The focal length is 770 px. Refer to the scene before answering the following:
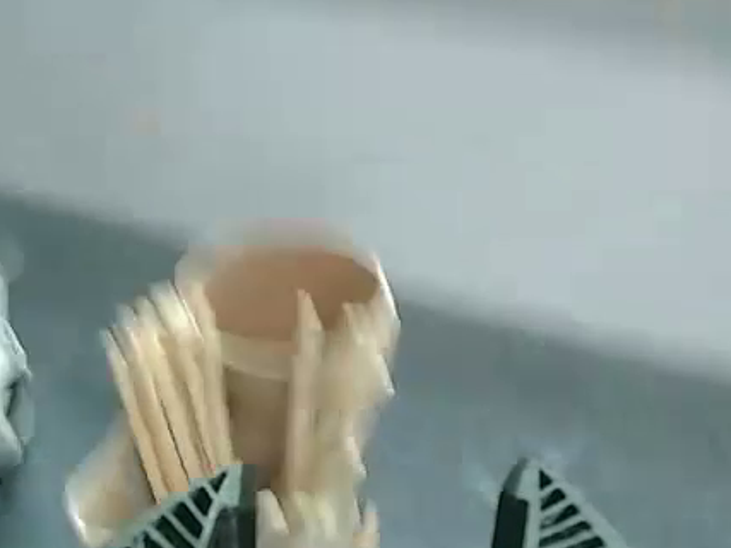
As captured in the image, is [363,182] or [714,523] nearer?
[714,523]

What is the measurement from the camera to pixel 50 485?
0.381 m

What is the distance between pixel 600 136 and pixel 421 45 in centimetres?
11.7

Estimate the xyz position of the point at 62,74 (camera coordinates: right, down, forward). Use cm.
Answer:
(-22.6, -14.9, 57.6)

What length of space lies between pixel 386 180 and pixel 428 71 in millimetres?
84

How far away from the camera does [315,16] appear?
48.5 cm

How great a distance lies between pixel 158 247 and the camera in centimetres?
54.8

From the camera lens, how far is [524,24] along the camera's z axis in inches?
17.56

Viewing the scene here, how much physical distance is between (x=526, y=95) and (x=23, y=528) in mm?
362

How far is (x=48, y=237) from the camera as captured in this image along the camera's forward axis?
1.801ft

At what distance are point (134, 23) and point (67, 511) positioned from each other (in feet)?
1.085

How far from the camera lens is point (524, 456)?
42.3 centimetres

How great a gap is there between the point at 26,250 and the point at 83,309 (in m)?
0.081

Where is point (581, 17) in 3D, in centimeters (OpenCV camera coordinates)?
(11.5, -13.6, 43.4)

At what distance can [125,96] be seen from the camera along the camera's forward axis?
1.863 feet

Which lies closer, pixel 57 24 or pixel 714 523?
pixel 714 523

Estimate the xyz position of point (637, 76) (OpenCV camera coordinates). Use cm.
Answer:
(14.7, -10.7, 44.1)

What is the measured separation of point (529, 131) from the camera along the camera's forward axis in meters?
0.480

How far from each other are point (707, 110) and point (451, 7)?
5.94 inches

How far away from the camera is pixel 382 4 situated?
467mm
